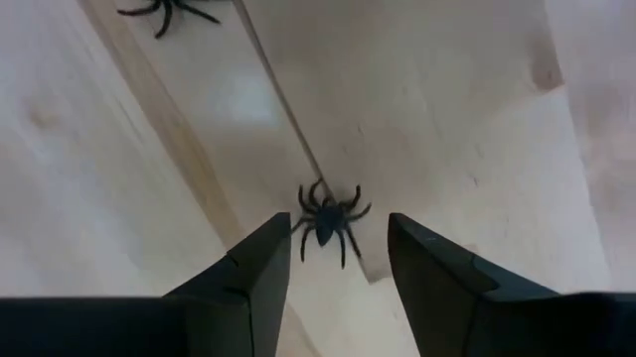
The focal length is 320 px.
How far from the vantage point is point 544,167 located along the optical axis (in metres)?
0.11

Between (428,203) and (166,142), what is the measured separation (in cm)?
9.6

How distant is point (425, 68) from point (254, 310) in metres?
0.09

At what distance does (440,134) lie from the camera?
0.365ft

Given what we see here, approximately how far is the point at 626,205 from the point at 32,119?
214 mm

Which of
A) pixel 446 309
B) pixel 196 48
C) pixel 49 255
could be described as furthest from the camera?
pixel 49 255

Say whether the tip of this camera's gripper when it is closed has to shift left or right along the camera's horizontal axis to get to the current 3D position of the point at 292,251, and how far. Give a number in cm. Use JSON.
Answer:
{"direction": "left", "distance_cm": 2.0}

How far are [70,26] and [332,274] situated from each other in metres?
0.12

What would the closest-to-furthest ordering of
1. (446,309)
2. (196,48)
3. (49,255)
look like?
(446,309) → (196,48) → (49,255)

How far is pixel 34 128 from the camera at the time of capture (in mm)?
111

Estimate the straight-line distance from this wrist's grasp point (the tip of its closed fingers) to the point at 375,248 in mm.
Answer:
21

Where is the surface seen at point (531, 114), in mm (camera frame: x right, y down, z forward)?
(73, -21, 109)

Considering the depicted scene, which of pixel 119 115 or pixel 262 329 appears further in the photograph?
pixel 119 115

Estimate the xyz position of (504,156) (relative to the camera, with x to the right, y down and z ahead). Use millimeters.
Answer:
(66, -7, 113)

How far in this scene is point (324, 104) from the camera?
109 mm

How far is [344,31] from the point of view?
0.10m

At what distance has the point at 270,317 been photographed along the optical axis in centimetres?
7.8

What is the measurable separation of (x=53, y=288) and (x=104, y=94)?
0.08 metres

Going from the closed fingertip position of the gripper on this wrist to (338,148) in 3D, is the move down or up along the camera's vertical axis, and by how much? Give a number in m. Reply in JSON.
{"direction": "up", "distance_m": 0.028}

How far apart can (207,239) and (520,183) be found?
11.7 cm

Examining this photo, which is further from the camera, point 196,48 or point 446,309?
point 196,48

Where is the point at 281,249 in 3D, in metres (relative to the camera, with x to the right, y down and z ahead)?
(-0.009, 0.020, 0.087)

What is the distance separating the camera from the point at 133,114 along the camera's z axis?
4.31 inches

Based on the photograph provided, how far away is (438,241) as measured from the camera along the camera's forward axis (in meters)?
0.08

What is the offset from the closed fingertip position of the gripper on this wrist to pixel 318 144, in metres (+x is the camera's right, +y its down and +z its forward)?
(-0.010, -0.029, 0.003)

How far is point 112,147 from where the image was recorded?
113 mm
